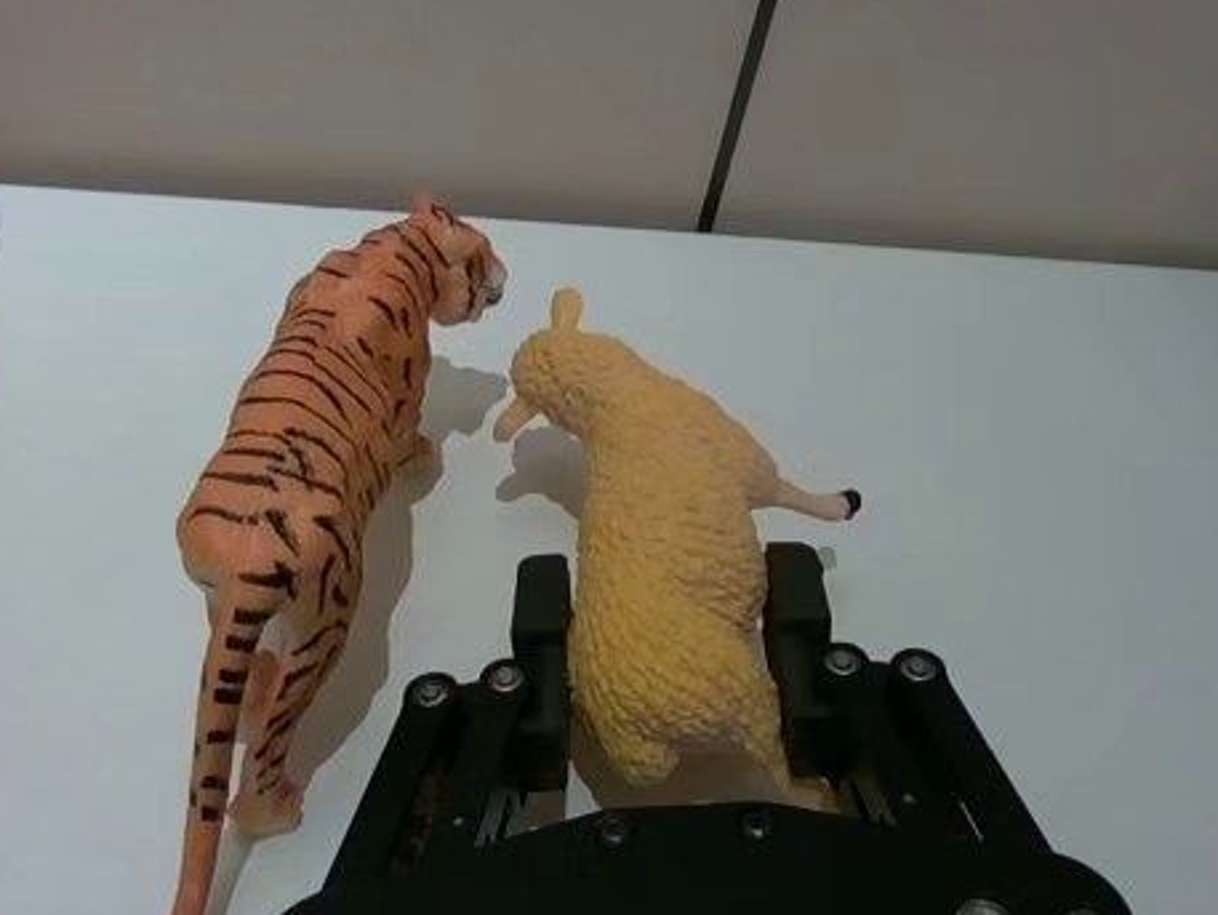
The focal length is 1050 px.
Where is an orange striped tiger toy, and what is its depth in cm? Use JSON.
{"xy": [310, 486], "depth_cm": 13.9}
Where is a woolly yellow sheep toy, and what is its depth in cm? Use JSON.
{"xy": [646, 497], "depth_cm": 17.1}
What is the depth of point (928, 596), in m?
0.224
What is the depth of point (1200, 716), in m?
0.218
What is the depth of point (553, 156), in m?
0.285
